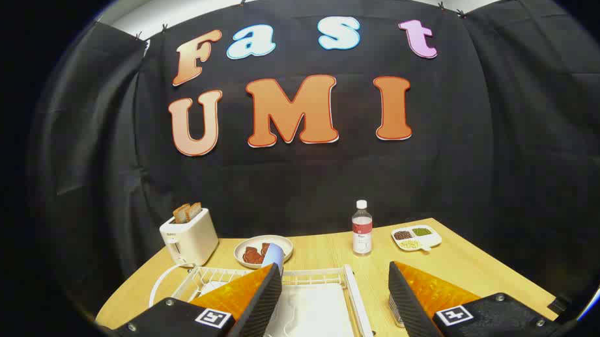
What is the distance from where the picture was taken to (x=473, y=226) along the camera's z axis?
716mm

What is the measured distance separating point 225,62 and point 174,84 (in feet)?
0.892

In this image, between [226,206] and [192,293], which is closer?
[192,293]

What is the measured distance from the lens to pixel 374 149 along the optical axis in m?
0.757

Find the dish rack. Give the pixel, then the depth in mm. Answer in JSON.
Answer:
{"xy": [359, 307], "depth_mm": 247}

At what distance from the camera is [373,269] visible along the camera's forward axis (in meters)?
0.472

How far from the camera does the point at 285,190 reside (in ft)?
2.630

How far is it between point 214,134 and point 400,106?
0.735 meters

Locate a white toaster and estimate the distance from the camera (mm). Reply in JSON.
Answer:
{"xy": [189, 237], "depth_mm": 512}

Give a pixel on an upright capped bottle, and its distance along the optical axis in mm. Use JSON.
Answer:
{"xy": [361, 228], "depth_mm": 533}

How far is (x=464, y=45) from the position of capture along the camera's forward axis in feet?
2.006

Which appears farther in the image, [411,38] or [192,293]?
[411,38]

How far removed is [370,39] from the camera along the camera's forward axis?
0.690 metres

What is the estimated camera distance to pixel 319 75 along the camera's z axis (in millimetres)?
729

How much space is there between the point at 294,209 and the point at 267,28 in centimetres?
88.2

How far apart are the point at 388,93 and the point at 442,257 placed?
68.5 centimetres

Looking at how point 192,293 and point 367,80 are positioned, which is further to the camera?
point 367,80

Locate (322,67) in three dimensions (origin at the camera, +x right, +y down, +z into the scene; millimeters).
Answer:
(72, -440, 725)

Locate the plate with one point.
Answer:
(264, 260)

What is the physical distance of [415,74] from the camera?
2.297 feet

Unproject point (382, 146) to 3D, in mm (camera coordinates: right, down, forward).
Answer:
(307, -100, 753)
